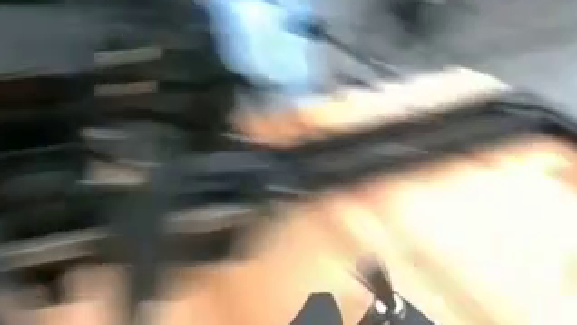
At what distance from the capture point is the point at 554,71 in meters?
2.845

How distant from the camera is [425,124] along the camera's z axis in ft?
2.012

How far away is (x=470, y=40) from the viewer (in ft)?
10.556

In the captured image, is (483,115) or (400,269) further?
(483,115)

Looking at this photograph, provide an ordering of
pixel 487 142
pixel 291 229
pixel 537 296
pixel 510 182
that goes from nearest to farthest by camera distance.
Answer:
pixel 537 296 → pixel 291 229 → pixel 510 182 → pixel 487 142

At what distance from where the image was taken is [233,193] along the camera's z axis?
264 millimetres

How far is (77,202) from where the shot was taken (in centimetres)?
22.4

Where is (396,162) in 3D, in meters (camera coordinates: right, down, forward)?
(0.103, 0.001, 0.561)

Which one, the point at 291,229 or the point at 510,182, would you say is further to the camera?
the point at 510,182

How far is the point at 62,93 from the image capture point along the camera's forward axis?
0.702ft

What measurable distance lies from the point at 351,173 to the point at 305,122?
0.110 metres

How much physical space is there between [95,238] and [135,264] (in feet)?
0.077

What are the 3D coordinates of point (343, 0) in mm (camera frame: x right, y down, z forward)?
(270, -778, 2943)

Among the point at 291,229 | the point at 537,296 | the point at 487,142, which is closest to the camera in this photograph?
the point at 537,296

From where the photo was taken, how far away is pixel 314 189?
535 mm

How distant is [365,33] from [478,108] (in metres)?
2.355

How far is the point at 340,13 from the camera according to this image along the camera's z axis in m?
2.945

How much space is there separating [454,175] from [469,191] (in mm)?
30

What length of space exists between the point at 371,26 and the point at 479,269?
8.514ft

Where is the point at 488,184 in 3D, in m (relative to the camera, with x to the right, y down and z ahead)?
(0.183, 0.020, 0.535)

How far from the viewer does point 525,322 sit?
0.387 metres

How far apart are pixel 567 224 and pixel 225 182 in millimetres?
340
